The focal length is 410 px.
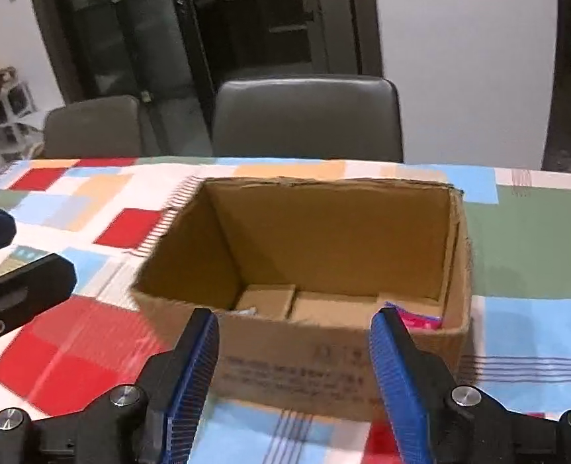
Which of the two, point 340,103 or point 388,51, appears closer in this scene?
point 340,103

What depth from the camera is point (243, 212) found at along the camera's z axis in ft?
1.271

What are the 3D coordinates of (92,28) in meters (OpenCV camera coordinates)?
(-0.919, -0.946, 1.600)

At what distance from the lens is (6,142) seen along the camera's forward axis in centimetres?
182.5

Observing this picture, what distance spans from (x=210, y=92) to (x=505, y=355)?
1.565 m

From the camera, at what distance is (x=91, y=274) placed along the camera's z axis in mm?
539

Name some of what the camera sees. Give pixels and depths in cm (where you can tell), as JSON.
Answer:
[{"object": "open cardboard box", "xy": [288, 355], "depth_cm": 26.3}, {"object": "pink packet", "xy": [413, 319]}]

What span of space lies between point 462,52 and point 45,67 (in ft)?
6.161

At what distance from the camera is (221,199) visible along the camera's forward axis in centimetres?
38.5

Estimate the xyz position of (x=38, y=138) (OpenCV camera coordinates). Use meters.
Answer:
(-1.273, -0.460, 1.785)

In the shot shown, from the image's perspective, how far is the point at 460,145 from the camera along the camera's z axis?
4.402 ft

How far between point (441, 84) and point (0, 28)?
2.169 meters

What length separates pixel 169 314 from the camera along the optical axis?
0.897 feet

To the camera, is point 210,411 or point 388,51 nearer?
point 210,411

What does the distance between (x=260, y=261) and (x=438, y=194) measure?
199mm

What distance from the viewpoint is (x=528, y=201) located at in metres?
0.496

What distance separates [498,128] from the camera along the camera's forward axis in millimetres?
1247

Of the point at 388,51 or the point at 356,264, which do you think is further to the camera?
the point at 388,51
